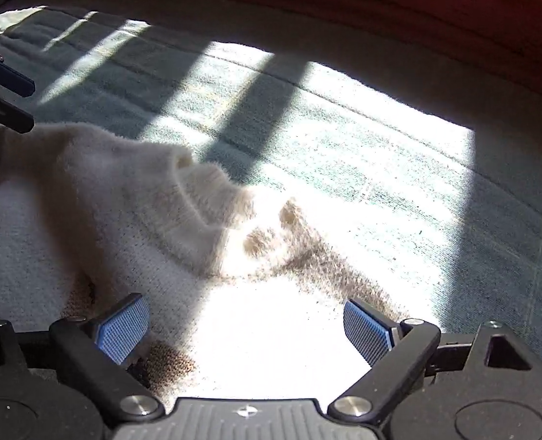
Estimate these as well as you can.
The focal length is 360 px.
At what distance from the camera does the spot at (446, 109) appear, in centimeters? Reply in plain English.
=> The distance from the camera to the spot at (446, 109) is 32.4 centimeters.
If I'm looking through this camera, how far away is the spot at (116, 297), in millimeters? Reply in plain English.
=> From the lens, the spot at (116, 297) is about 224 millimeters away.
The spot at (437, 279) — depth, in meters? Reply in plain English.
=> The camera is separated from the spot at (437, 279) by 0.232 meters.
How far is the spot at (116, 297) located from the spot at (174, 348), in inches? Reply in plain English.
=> The estimated distance from the spot at (174, 348) to the spot at (116, 297) is 2.2 inches.
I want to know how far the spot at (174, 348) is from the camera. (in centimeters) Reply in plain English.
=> The camera is separated from the spot at (174, 348) by 20.6 centimeters.
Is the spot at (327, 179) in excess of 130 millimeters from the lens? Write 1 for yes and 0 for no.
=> 1
